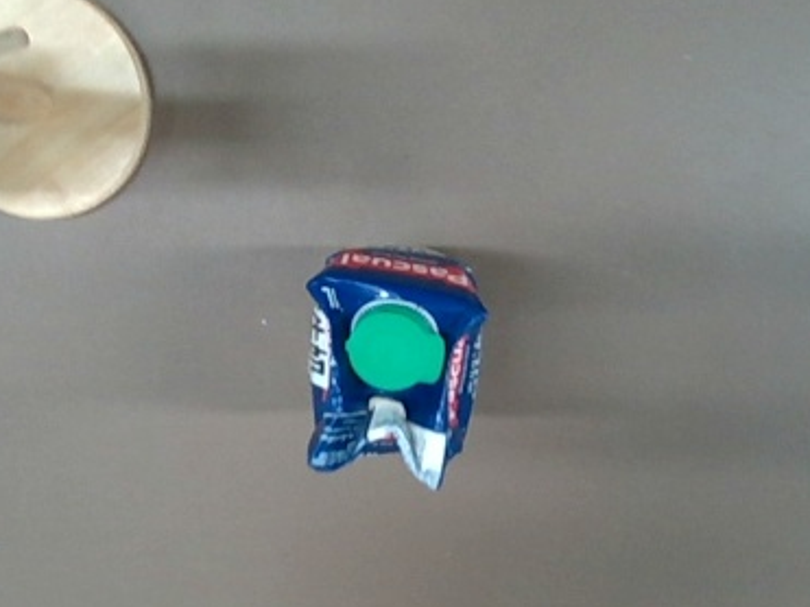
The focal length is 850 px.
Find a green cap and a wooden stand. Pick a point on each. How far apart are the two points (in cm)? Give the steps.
Green cap: pixel (398, 348), depth ~ 30.3 cm
Wooden stand: pixel (42, 129), depth ~ 46.3 cm
Difference in the image plane ~ 23.1 cm
Depth difference = 46.3 - 30.3 = 16.0 cm
Distance = sqrt(difference in the image plane**2 + depth difference**2) = sqrt(23.1**2 + 16.0**2) = 28.1 cm
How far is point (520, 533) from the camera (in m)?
0.521
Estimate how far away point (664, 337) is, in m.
0.492
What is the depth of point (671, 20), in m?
0.453
